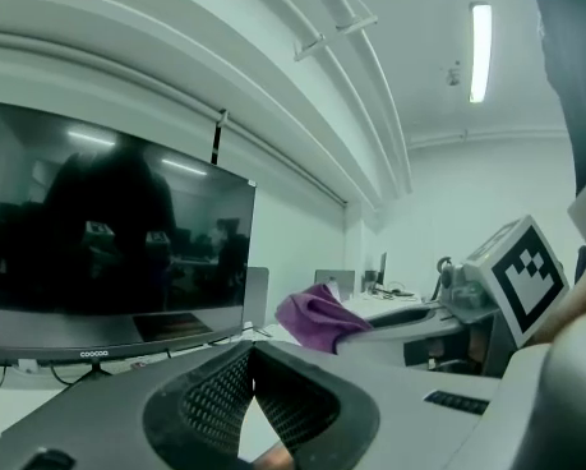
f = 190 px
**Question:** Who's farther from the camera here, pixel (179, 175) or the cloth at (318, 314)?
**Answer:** Pixel (179, 175) is farther.

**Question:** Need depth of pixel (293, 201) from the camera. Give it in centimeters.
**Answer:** Around 138.1 cm.

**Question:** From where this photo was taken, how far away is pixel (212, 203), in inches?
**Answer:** That's 13.8 in.

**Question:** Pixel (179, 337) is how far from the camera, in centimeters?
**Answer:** I'd say 28.2 cm.

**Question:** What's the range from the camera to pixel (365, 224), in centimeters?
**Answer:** About 232.8 cm.

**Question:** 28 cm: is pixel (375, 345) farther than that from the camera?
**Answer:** no

